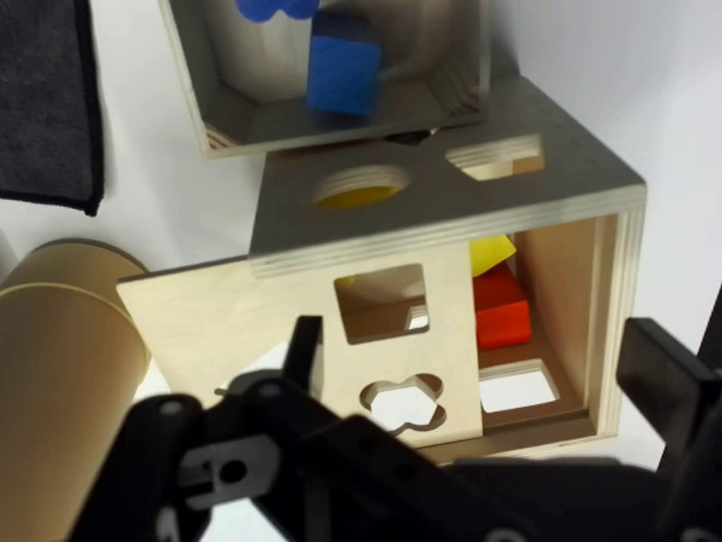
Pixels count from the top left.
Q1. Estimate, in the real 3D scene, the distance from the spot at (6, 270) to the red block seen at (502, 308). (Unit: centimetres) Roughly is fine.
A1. Around 30 centimetres.

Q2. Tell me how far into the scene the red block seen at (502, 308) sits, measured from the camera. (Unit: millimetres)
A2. Around 303 millimetres.

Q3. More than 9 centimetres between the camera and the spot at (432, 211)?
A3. Yes.

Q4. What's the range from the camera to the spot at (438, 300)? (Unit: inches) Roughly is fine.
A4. Around 9 inches.

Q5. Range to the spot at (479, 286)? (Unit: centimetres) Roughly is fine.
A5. Around 32 centimetres.

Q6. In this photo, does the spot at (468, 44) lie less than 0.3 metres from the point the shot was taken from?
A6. Yes.

